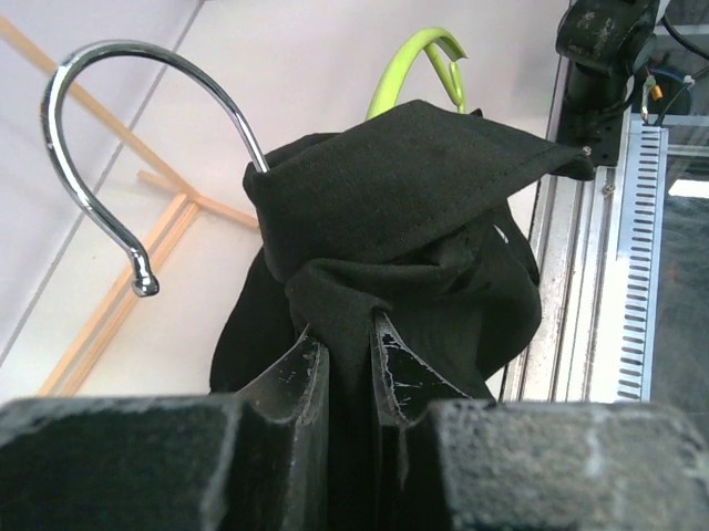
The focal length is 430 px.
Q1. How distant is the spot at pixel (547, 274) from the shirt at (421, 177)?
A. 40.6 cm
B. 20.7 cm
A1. A. 40.6 cm

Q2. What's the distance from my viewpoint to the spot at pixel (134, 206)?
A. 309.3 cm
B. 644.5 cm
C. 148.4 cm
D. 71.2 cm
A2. D. 71.2 cm

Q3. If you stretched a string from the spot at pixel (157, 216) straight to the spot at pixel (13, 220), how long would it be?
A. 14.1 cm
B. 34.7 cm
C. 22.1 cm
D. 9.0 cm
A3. C. 22.1 cm

